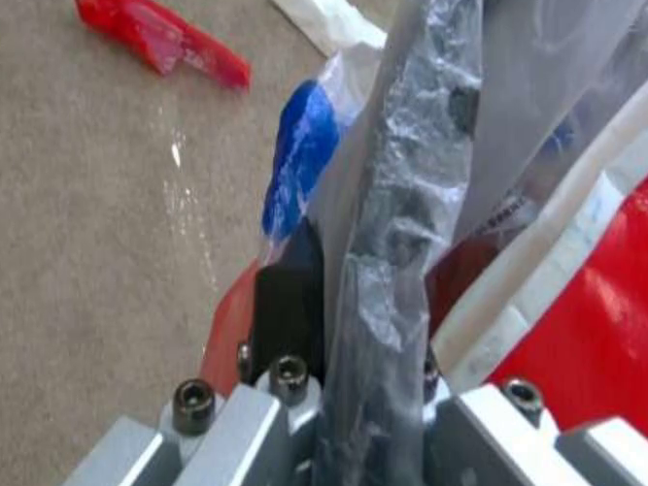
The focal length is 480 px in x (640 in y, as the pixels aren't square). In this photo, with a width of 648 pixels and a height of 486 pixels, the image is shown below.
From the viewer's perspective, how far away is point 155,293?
1.585 ft

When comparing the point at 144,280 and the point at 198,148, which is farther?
the point at 198,148

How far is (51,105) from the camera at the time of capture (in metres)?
0.495

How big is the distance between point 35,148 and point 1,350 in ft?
0.546

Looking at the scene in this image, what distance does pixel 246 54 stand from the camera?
0.691 metres

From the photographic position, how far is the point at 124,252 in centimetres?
48.0

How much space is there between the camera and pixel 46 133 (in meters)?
0.480

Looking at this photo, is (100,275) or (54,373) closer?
(54,373)

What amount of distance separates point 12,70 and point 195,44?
0.707 ft

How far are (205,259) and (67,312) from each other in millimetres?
153

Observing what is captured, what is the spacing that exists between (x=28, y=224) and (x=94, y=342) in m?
0.110

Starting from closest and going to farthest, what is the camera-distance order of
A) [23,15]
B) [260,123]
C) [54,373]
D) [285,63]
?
[54,373] < [23,15] < [260,123] < [285,63]

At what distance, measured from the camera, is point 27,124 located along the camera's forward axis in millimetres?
472

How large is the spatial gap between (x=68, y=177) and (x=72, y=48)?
0.137m

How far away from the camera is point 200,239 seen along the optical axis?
1.760 ft

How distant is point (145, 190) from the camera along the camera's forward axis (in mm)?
520

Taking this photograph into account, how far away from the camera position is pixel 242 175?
60.4cm

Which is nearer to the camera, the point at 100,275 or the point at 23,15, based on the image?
the point at 100,275

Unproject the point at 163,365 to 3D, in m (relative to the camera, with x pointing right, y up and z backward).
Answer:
(-0.160, -0.092, -0.461)

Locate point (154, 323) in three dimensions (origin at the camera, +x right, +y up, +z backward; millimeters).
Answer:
(-173, -62, -471)

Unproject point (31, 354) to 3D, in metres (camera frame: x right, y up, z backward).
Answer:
(-0.261, -0.075, -0.398)

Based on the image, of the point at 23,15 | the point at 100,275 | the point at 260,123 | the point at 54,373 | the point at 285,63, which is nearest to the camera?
the point at 54,373

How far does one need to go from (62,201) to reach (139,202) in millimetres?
79
